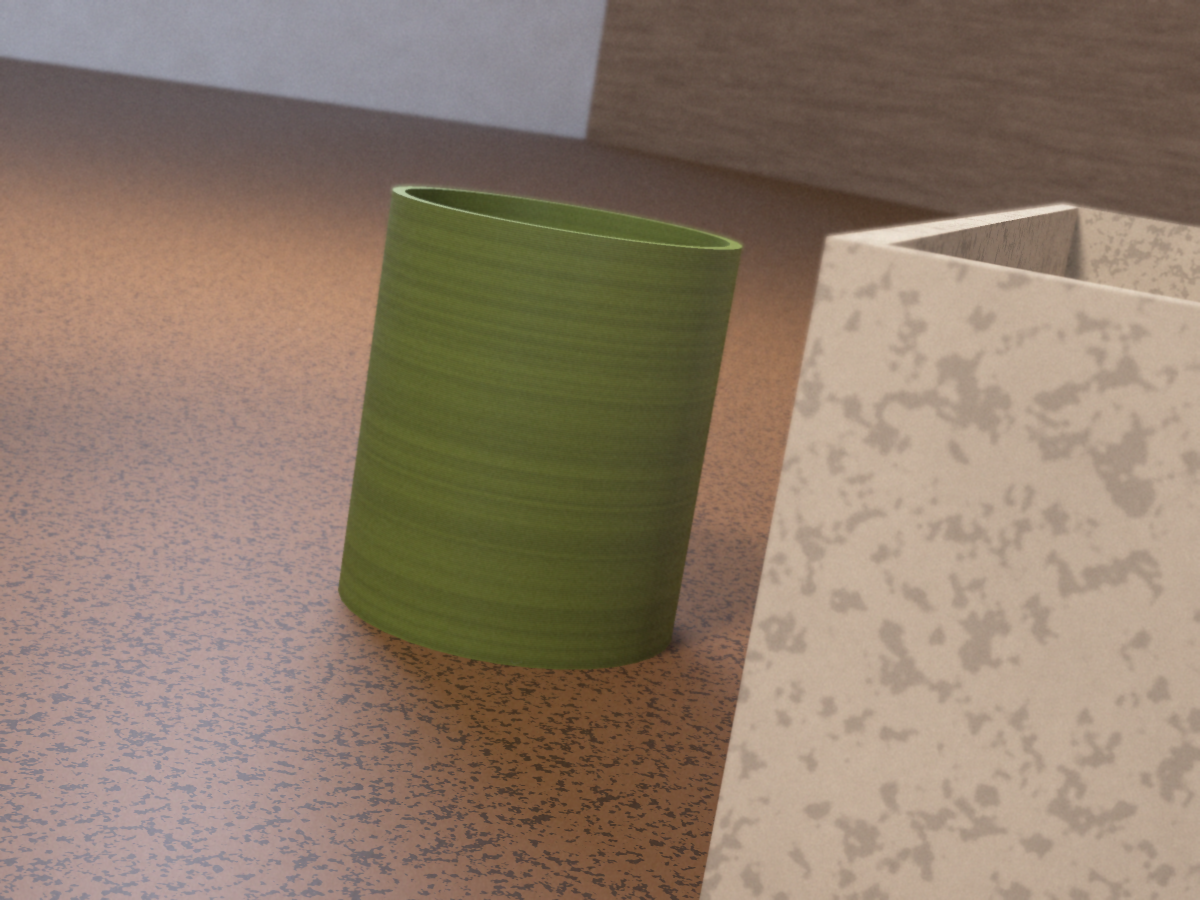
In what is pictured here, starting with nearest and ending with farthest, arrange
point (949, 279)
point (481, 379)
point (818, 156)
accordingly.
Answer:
point (949, 279) → point (481, 379) → point (818, 156)

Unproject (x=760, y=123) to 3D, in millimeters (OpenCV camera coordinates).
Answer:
(389, -792, 4028)

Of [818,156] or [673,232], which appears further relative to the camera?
[818,156]

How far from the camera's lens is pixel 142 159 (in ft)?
5.115

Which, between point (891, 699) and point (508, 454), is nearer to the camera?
point (891, 699)

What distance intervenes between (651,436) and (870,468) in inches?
8.16

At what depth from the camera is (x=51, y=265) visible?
0.847m

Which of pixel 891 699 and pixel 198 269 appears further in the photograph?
pixel 198 269

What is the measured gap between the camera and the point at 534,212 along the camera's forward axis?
441 millimetres

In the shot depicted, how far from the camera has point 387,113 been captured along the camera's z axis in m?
3.927

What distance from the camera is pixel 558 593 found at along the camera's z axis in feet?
1.246

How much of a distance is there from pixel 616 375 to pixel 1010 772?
0.680ft

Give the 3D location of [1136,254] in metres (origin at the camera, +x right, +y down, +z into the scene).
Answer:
(0.167, -0.061, 0.517)

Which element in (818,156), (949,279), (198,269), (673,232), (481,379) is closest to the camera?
(949,279)

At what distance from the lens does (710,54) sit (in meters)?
4.155

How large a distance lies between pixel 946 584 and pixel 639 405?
20.6cm

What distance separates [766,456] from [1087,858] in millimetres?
497

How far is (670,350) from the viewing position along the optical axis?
14.83 inches

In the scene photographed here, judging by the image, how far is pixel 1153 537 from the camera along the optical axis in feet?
0.543

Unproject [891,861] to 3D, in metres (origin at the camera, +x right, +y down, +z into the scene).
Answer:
(0.031, 0.044, 0.179)

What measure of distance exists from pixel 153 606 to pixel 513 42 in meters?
4.065

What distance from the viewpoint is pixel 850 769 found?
179mm

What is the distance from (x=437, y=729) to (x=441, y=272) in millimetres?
102
